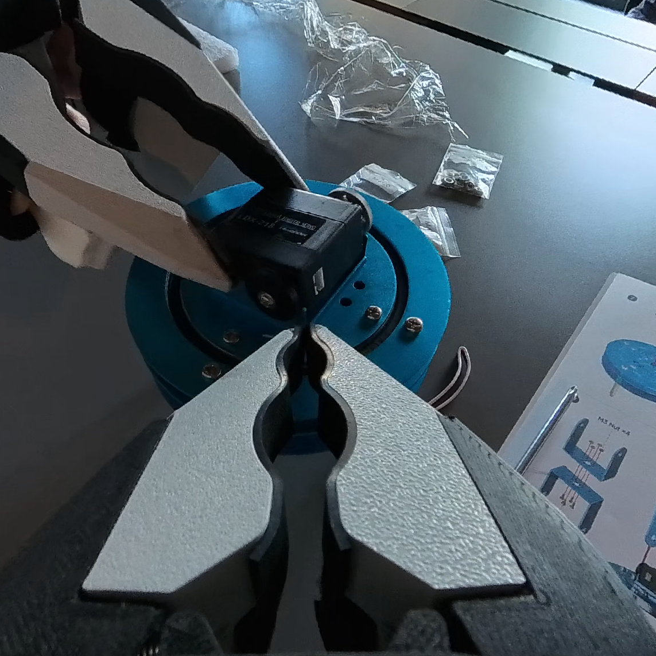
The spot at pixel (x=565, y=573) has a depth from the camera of 6.4 cm.
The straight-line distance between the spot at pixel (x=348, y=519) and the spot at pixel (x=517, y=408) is 18.6 cm.
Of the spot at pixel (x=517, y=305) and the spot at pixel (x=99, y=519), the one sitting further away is the spot at pixel (x=517, y=305).
